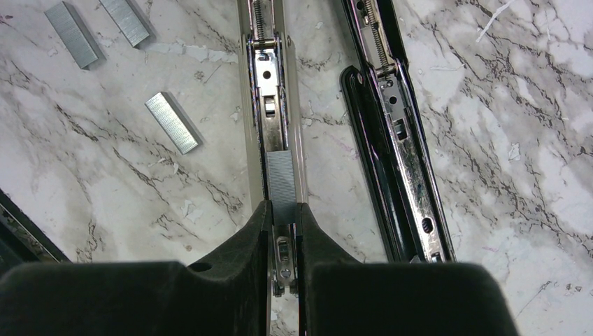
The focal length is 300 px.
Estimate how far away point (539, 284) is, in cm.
20.7
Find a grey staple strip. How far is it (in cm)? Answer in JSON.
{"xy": [278, 159], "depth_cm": 15.1}
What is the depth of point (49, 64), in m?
0.17
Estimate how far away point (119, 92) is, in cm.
17.9
